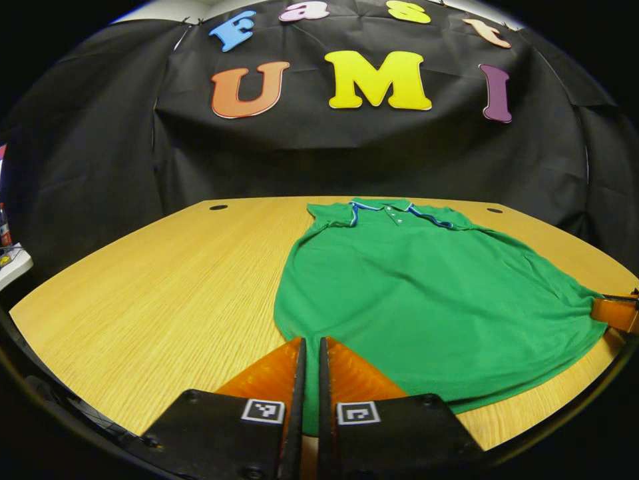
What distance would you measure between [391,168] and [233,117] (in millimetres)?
568

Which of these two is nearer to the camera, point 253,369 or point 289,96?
point 253,369

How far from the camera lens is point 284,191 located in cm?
68.6

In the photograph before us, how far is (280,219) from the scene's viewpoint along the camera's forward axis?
1.414 ft

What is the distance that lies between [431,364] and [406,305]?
0.072m

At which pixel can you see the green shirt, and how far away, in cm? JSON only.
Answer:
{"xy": [415, 287], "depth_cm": 20.3}

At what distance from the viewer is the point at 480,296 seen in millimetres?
174

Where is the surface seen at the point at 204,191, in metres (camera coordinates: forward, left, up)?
(0.690, 0.426, 0.209)

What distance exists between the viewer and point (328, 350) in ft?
0.380

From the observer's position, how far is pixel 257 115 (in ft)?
1.881

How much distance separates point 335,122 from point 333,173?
0.195 meters

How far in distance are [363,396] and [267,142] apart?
0.716 metres

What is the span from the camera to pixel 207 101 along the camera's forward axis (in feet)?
1.765

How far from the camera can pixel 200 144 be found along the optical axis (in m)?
0.619

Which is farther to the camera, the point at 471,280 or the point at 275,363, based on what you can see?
the point at 471,280

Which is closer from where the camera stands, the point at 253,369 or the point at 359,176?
the point at 253,369

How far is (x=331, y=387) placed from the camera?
0.080 metres

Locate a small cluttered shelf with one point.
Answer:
(0, 271)

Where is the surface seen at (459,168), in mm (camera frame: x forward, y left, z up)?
(611, -508, 294)
